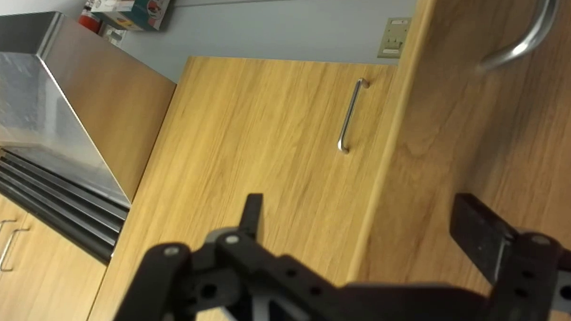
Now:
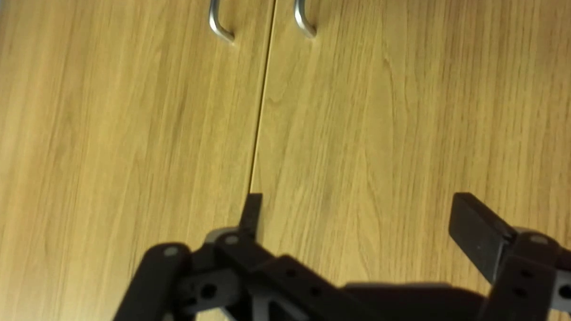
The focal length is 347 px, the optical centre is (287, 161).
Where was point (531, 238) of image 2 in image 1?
on the gripper
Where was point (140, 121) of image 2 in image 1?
[275, 188]
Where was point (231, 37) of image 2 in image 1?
[347, 151]
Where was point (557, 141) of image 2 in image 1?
hidden
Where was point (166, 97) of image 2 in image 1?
[296, 178]
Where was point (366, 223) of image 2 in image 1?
hidden
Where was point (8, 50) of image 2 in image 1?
[181, 115]
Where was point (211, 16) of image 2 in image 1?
[340, 141]
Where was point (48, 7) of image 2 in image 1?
[217, 94]
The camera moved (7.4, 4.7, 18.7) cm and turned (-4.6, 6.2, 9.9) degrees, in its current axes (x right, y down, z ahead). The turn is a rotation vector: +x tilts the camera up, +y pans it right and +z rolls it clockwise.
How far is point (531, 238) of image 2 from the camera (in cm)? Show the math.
In image 1: it moves with the camera, so can't triangulate
Depth ≈ 11.4 cm
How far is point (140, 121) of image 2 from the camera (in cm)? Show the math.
In image 1: (275, 188)
Lens distortion: small
Without the rotation = (275, 188) rotated by (4.6, -6.2, -9.9) degrees = (240, 165)
Disparity in x = 240 - 140 = 100 px
Pixels from centre = 240 - 287 = -47 px
Depth = (focal length * move right - pixels from centre * move ahead) / disparity = (347 * 7.4 - (-47) * 18.7) / 100 = (2567.8 - (-878.9)) / 100 = 3446.7 / 100 = 34.5 cm
